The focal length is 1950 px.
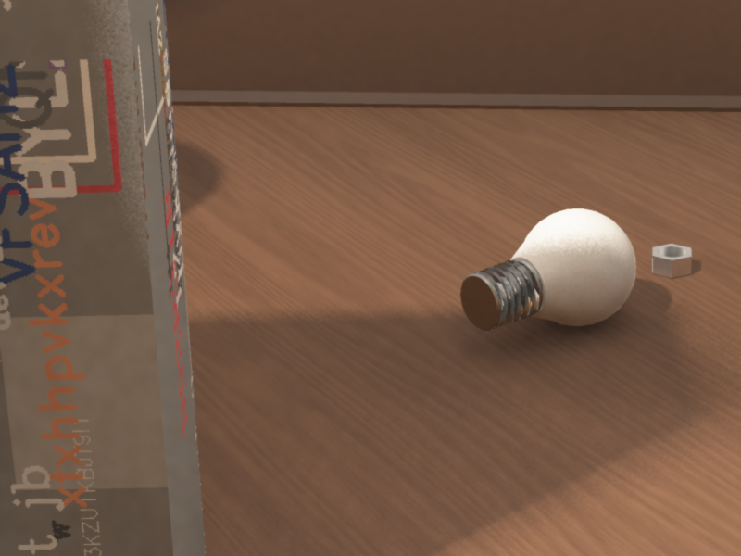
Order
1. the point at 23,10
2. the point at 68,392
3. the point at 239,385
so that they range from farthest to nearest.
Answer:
the point at 239,385 > the point at 68,392 > the point at 23,10

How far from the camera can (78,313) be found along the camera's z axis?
305 millimetres

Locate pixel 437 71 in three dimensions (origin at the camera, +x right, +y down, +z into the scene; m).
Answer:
(0.021, -0.064, 0.604)

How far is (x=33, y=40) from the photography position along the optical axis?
288mm

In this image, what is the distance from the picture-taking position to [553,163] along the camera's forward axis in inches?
22.31

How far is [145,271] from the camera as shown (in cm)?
30.2

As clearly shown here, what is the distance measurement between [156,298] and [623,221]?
23.8 cm

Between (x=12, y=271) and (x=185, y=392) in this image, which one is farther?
(x=185, y=392)

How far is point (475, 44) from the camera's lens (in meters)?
0.592

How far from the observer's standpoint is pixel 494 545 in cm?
37.0

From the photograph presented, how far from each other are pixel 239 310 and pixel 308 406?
5.6cm

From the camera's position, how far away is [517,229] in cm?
52.0

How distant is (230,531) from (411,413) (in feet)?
0.198

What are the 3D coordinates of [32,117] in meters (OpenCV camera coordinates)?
(-0.051, -0.024, 0.293)

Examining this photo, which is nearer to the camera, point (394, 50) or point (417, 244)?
point (417, 244)

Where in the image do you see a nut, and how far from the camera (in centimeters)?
[671, 260], 48.3 centimeters

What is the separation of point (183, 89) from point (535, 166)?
127 millimetres

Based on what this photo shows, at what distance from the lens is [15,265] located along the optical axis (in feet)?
0.992
